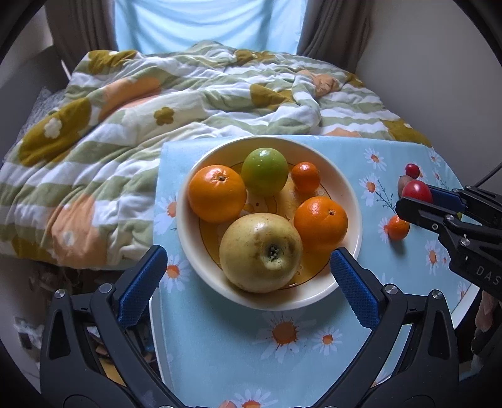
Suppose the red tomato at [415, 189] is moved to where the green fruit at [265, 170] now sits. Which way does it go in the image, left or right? Left.
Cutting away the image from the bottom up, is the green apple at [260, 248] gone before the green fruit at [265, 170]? Yes.
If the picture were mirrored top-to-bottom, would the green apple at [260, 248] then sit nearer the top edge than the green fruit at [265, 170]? Yes.
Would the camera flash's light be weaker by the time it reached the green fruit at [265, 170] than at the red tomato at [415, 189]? Yes.
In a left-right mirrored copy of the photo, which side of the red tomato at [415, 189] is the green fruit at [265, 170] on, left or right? Right.
